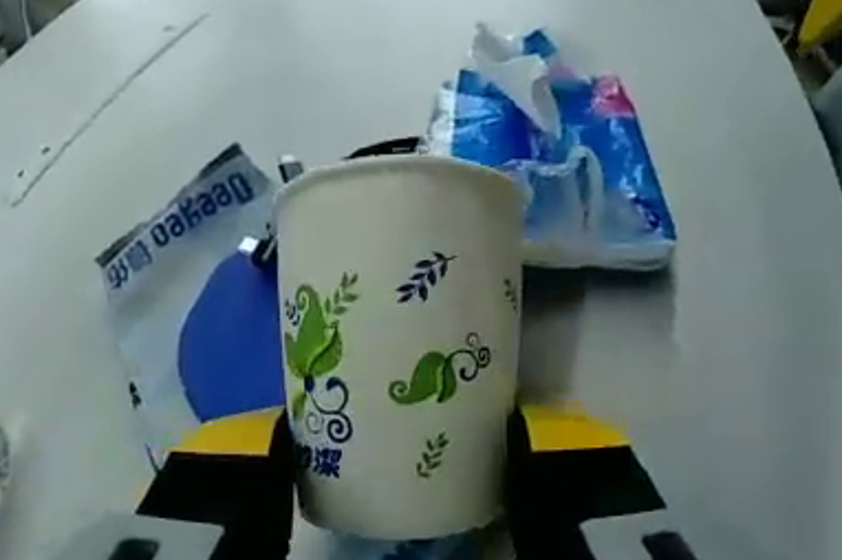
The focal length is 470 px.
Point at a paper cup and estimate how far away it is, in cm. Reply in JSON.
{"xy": [400, 245], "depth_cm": 9.3}
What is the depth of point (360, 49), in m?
0.33
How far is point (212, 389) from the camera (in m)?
0.16
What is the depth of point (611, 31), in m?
0.30
